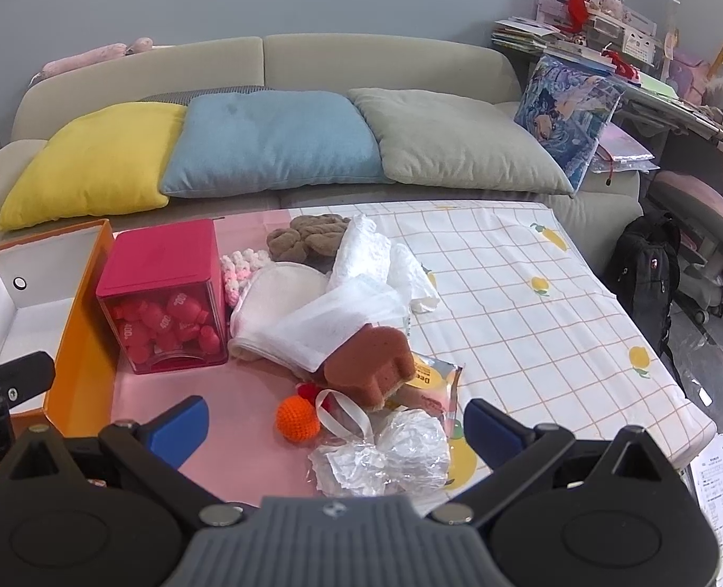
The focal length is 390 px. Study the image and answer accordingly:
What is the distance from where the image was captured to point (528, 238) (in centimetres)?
65.7

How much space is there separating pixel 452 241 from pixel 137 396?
0.503 m

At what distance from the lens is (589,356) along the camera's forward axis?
45.0cm

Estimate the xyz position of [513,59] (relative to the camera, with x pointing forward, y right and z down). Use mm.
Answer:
(1362, 646, -977)

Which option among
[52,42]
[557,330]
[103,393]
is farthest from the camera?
[52,42]

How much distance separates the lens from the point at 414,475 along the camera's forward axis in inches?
11.53

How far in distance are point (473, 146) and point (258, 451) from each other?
67.1cm

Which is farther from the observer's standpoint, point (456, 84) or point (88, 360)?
point (456, 84)

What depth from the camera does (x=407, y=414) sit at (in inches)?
12.72

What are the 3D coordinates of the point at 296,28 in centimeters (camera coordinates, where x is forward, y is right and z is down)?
(122.0, -22.6, -98.8)

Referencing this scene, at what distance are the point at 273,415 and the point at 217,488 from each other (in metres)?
0.092

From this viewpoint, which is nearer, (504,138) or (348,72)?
(504,138)

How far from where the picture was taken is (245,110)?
752mm

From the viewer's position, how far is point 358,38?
1173mm

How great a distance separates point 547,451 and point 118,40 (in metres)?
1.672

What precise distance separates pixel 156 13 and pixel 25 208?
3.204ft

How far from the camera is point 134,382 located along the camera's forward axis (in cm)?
37.3

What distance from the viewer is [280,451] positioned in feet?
1.102

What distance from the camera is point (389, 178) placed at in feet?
2.358

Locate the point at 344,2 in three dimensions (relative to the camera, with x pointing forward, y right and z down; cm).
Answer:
(119.0, -4.6, -109.3)

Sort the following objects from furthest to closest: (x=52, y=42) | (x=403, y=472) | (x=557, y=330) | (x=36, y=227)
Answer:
(x=52, y=42) → (x=36, y=227) → (x=557, y=330) → (x=403, y=472)

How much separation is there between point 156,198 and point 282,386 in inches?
17.59
